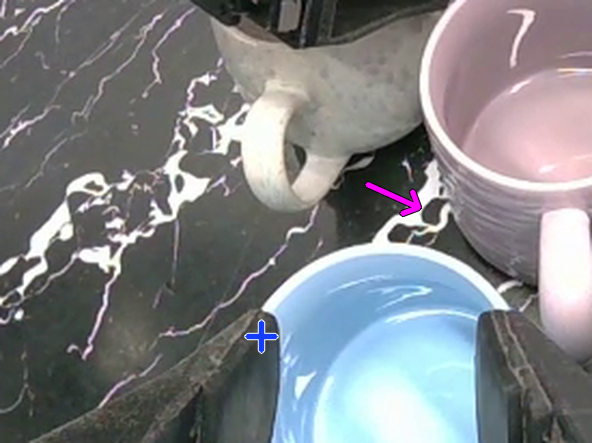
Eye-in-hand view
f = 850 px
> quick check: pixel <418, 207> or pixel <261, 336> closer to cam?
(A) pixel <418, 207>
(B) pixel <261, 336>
B
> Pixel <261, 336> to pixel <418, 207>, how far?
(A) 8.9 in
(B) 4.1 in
A
